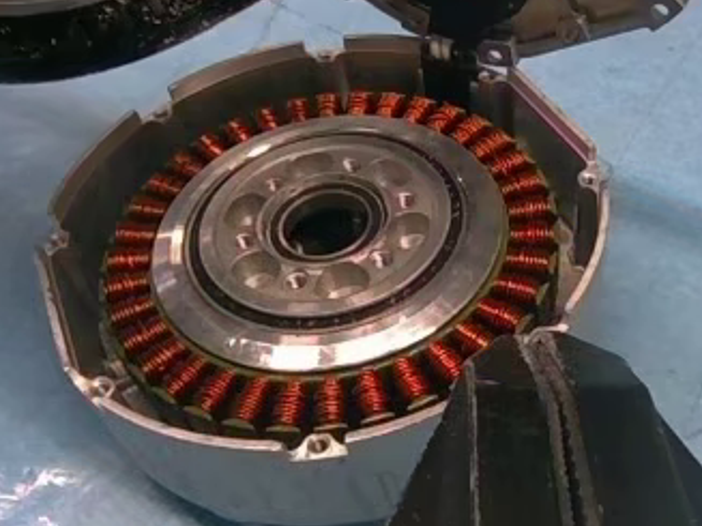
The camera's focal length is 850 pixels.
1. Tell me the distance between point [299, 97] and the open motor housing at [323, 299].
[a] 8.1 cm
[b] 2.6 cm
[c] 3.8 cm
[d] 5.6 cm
d
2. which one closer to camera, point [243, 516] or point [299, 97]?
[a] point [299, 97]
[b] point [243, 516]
b
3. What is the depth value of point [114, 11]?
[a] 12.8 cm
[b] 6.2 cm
a
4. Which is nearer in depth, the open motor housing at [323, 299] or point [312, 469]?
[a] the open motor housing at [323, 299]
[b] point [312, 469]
b
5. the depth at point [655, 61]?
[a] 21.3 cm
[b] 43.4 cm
a
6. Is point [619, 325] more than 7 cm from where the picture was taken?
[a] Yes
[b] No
a
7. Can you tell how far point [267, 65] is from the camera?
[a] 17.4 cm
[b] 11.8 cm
a
